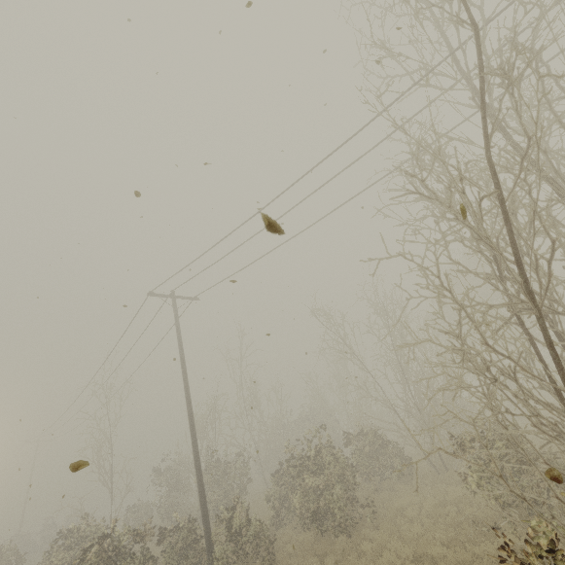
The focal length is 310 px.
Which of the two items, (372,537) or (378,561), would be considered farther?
(372,537)

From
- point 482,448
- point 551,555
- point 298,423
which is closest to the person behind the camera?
point 551,555

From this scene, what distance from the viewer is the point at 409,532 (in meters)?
10.4

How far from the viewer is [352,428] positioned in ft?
87.6

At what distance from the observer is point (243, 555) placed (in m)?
12.0

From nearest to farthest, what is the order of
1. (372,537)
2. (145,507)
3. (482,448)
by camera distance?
(482,448)
(372,537)
(145,507)

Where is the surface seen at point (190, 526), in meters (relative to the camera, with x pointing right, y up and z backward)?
(-3.92, -10.26, -13.35)

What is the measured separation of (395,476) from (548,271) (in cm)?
1560

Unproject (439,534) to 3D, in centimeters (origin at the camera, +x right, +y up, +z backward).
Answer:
(472, -763, -984)

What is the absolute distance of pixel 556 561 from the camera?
138 inches

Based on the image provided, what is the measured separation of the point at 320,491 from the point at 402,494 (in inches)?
151

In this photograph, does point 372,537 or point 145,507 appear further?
point 145,507

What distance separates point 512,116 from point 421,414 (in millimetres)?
13112

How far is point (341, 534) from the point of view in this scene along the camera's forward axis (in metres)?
12.2

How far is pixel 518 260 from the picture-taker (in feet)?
13.2

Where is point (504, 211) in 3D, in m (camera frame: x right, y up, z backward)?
(2.87, 0.93, -4.10)

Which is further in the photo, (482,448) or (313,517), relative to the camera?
(313,517)

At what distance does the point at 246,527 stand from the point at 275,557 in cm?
185

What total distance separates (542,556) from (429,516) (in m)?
10.3

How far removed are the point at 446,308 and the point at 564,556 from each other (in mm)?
30494

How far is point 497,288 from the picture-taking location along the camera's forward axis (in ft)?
16.8

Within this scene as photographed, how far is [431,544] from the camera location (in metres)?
9.16

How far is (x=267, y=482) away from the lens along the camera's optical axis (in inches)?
1005
